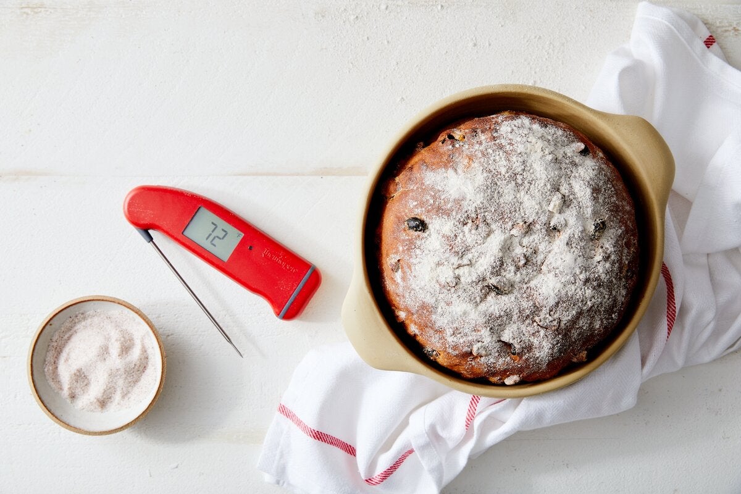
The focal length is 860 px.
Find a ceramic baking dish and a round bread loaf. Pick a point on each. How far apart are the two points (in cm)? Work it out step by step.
Ceramic baking dish: at (489, 100), depth ≈ 54.2 cm
Round bread loaf: at (507, 247), depth ≈ 50.8 cm
Difference across the image ≈ 9.3 cm
Depth difference = 54.2 - 50.8 = 3.4 cm
Straight-line distance = √(difference across the image² + depth difference²) = √(9.3² + 3.4²) = 9.9 cm
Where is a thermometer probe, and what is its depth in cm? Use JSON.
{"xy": [225, 247], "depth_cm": 63.2}
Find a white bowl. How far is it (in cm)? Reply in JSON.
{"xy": [59, 401], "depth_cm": 63.8}
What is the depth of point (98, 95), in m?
0.646
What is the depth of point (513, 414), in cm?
59.8
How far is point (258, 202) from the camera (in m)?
0.644
